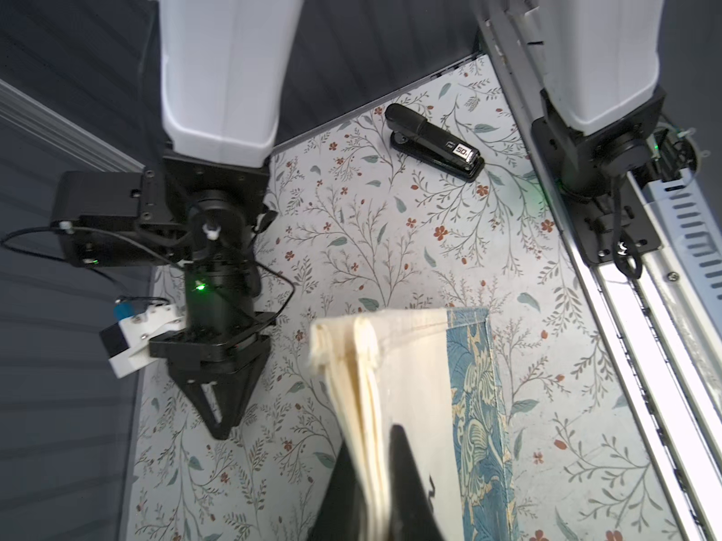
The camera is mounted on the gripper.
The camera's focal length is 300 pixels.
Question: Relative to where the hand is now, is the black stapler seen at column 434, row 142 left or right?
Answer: right

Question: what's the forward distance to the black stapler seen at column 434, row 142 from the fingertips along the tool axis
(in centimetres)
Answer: 38.0 cm

